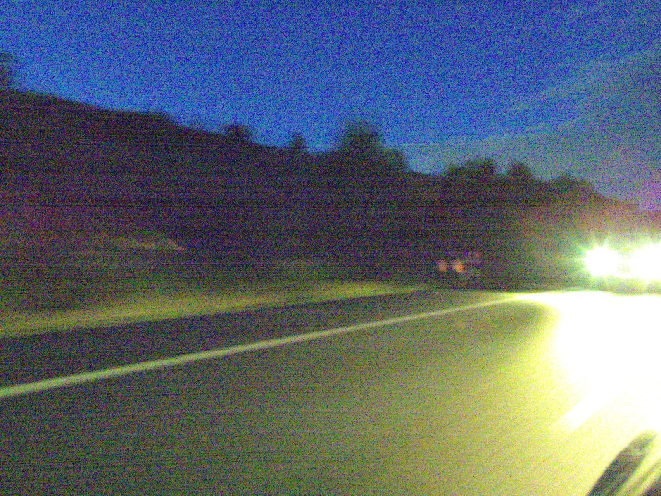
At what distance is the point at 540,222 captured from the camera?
42425mm

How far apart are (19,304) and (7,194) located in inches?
221

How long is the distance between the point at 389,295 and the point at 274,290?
3.49 meters

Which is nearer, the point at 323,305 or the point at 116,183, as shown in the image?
the point at 323,305

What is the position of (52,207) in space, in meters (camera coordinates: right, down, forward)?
(-9.25, -1.29, 13.16)

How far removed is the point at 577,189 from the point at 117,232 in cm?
5292

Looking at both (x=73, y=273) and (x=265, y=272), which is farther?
(x=265, y=272)

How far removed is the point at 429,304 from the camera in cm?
1040

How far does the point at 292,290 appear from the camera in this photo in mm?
13586

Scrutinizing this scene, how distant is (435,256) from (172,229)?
1442 centimetres

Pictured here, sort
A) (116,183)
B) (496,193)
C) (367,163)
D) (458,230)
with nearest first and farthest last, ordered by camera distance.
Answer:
(116,183) < (367,163) < (458,230) < (496,193)

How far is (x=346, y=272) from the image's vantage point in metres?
16.6

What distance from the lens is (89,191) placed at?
1523 cm

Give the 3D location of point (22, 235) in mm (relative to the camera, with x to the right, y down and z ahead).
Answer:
(-9156, -351, 11704)

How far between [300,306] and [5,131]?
55.6 feet

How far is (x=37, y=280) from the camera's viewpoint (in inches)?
404

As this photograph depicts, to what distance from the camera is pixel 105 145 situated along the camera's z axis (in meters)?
20.7

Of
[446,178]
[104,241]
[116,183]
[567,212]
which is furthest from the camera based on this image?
[567,212]

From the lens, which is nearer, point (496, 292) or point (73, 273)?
point (73, 273)

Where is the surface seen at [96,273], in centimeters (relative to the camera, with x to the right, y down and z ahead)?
(-649, 67, 1102)

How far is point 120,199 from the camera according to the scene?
15.5 metres

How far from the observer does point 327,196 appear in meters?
25.6

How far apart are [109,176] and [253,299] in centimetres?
1113
